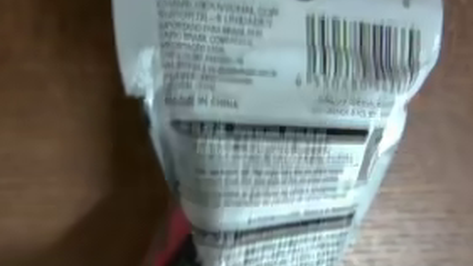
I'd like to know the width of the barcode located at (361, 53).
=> Close to 0.5 in.
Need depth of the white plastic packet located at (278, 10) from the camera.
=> That's 4.1 in.
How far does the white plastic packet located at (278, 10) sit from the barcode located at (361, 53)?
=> Close to 0.7 in.
